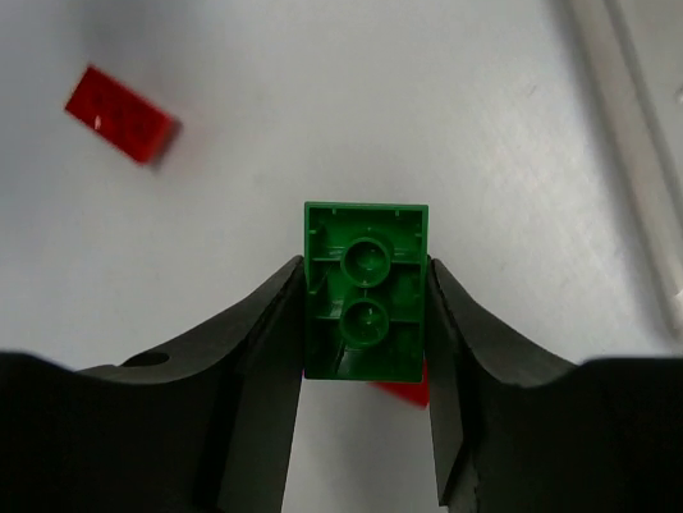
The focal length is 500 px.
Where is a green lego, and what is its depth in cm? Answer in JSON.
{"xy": [367, 257], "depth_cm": 13.1}
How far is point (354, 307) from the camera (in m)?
0.130
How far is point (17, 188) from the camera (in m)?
0.320
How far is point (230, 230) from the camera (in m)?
0.284
